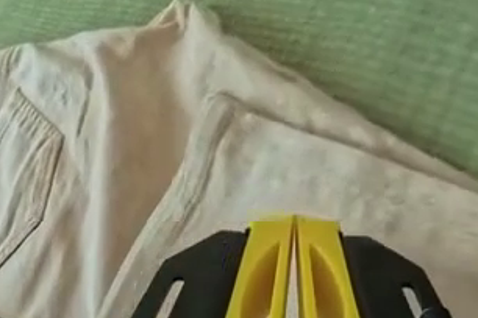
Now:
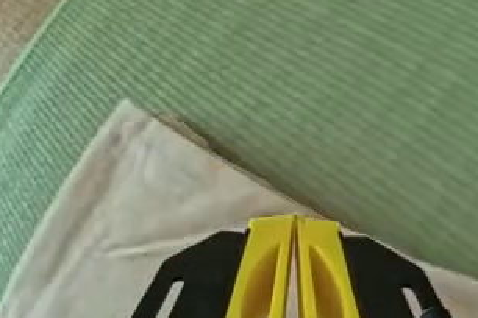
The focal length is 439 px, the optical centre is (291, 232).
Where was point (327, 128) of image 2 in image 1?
[107, 6]
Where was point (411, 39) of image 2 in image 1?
out of view
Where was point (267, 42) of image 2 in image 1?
out of view
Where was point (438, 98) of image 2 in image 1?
out of view
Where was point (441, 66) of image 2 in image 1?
out of view
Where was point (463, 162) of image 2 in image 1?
out of view
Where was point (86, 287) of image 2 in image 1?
out of view
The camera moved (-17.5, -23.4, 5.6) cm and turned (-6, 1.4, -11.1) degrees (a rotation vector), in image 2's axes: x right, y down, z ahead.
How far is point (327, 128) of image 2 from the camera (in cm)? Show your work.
Same point in image 1: (107, 6)
Lens distortion: too large to triangulate
Depth ≈ 31.3 cm
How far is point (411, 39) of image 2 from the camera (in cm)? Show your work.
Same point in image 1: out of view, so can't triangulate
Depth ≈ 30.1 cm
